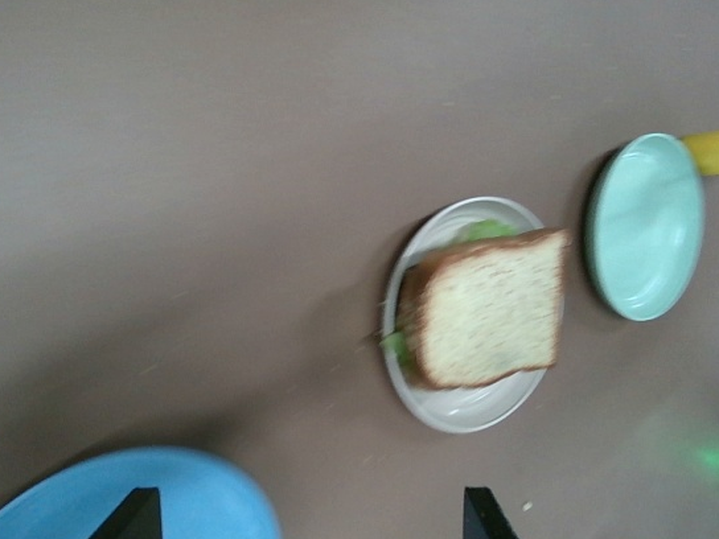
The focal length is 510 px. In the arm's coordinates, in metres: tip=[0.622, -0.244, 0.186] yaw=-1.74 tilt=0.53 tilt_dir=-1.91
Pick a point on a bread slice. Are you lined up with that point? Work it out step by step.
Bread slice: pixel (481, 301)
Spot straight below the gripper: (179, 358)
Offset right in the image ≈ 0.207 m
Offset up in the image ≈ 0.024 m
Image right, in the arm's axes = (cos(yaw), sin(yaw)) = (cos(-1.74), sin(-1.74)) = (-0.168, -0.986)
Image up, in the arm's axes = (-sin(yaw), cos(yaw)) = (0.986, -0.168)
Move = offset right * image right + offset up * image up = 0.207 * (-0.168, -0.986) + 0.024 * (0.986, -0.168) = (-0.011, -0.208) m
New position = tip + move = (0.622, -0.244) + (-0.011, -0.208) = (0.611, -0.452) m
Length of the move = sqrt((-0.011)^2 + (-0.208)^2) = 0.208 m
Lined up (within 0.02 m)? 0.208 >= 0.02, so no
